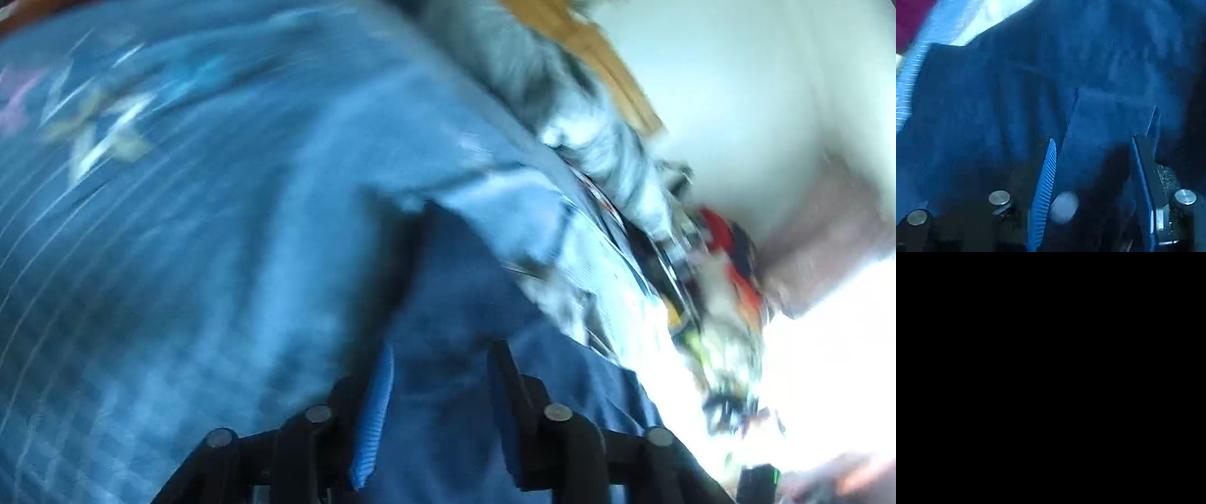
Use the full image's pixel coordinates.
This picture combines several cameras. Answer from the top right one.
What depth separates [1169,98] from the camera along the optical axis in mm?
132

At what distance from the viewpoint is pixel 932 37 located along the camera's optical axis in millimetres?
592

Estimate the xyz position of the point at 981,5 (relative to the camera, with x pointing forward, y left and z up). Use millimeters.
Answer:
(448, 129, 208)

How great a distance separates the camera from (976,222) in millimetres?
72

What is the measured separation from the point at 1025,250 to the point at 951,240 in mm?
20

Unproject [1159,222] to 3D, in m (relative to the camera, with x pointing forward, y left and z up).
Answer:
(0.069, -0.028, -0.028)

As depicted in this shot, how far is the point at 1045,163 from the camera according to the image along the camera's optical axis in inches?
3.87

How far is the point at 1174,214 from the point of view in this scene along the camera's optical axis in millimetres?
71

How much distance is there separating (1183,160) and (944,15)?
2.177 feet

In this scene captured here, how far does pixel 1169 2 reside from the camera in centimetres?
15.1

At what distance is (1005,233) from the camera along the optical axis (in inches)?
2.79

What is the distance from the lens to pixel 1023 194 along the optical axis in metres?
0.082

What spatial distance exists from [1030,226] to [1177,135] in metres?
0.087

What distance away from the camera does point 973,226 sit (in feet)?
0.231

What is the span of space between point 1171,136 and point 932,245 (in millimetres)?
112

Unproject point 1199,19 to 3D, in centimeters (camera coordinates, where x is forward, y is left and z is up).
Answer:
(13.7, -8.8, 6.1)

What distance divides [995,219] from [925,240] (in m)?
0.021
